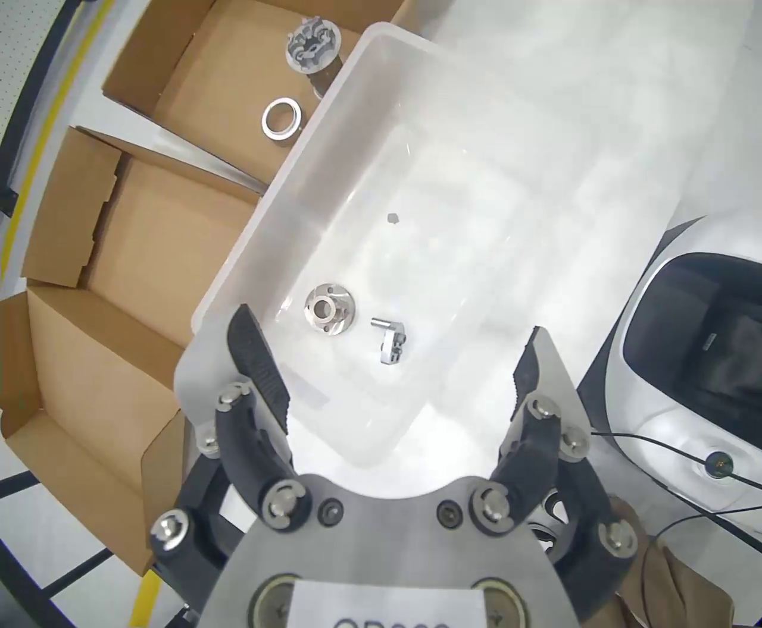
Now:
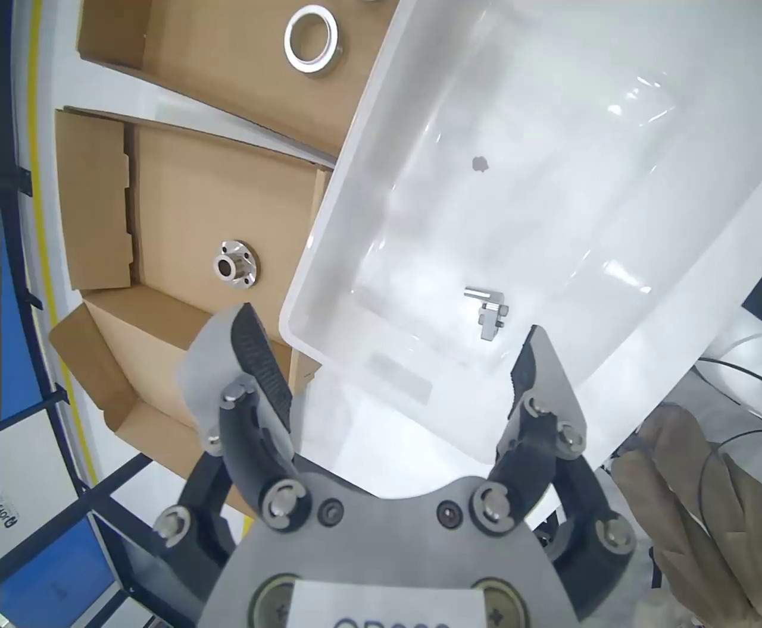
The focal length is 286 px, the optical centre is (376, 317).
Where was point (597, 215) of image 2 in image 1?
[477, 266]
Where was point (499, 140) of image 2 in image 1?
[405, 204]
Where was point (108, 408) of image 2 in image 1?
[9, 409]
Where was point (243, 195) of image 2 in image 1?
[204, 220]
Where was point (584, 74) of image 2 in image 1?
[465, 166]
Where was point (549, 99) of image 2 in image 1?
[440, 180]
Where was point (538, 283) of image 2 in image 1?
[434, 318]
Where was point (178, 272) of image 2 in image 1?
[127, 279]
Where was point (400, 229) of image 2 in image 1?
[327, 262]
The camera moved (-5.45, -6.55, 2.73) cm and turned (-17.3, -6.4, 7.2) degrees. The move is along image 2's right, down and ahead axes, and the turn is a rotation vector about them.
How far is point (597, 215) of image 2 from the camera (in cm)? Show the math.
In image 1: (477, 266)
Lens distortion: too large to triangulate
Estimated depth ≈ 21.4 cm
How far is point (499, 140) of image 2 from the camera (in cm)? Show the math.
In image 1: (405, 204)
Lens distortion: small
Corrected for the turn = (405, 204) rotated by (17.3, 6.4, -7.2) degrees = (423, 78)
Shift in x = 423 - 499 = -76 px
Pixels from centre = 423 - 376 = 47 px
Depth = (focal length · move right - pixels from centre · move ahead) / shift = (286 · (-5.45) - 47 · 2.73) / (-76) = (-1558.7 - 128.31) / (-76) = -1687.01 / (-76) = 22.2 cm
